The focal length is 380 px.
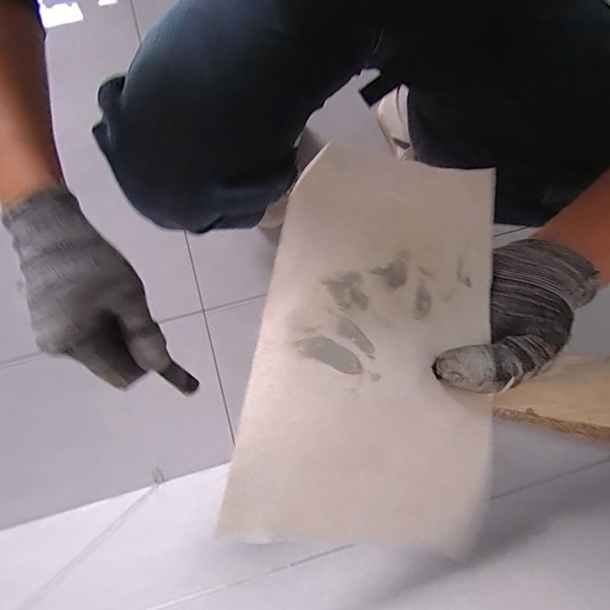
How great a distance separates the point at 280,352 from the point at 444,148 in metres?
0.510

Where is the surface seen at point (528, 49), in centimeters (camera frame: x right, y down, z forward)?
(25.4, -29.0, 43.1)

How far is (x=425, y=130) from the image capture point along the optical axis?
1.997 feet

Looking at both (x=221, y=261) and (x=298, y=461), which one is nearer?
(x=298, y=461)

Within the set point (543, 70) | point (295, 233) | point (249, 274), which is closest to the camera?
point (295, 233)

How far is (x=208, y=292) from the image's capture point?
0.680 m

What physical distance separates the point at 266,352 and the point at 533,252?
176 millimetres

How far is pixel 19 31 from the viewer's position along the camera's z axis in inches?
10.78

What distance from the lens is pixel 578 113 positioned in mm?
415

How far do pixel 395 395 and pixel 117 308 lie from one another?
0.597 ft

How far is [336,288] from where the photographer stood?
206 millimetres

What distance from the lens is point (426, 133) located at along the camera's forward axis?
0.608 m

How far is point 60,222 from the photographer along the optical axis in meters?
0.237

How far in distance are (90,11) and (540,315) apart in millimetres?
1020

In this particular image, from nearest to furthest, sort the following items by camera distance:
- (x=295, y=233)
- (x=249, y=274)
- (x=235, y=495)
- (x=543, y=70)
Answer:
(x=235, y=495), (x=295, y=233), (x=543, y=70), (x=249, y=274)

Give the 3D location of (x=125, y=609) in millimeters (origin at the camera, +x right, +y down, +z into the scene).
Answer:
(-120, 204, 255)

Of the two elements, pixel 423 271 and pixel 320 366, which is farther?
pixel 423 271

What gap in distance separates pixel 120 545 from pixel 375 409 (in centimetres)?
36.0

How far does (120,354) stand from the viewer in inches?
9.84

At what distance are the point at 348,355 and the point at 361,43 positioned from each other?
1.409 feet

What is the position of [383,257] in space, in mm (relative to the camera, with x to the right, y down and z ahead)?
(46, -28, 222)

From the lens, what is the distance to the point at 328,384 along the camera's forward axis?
0.185 metres

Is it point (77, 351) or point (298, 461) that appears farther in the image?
point (77, 351)
